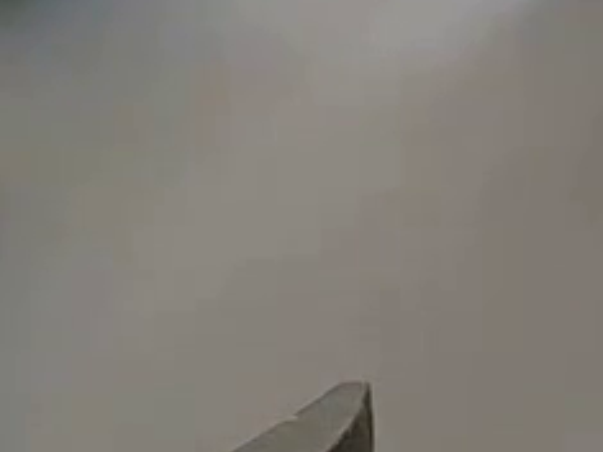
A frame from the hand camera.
**Question:** How far apart, point to point, are point column 409, row 422 and point column 594, row 124, in inches? Roughly is fine.
**Answer:** approximately 6 inches

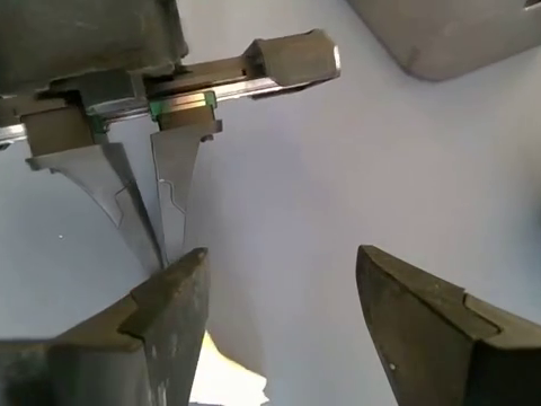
**Question:** How far apart, point to point, are point column 392, row 367 and point column 479, row 59, in inches? Roughly is fine.
**Answer:** approximately 9 inches

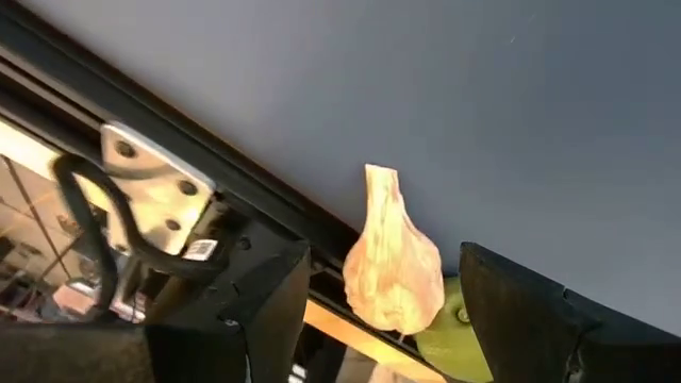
**Question:** How far apart, point to point, are point column 190, row 133 and point column 334, row 244, in inches? Roughly is fine.
**Answer:** approximately 4 inches

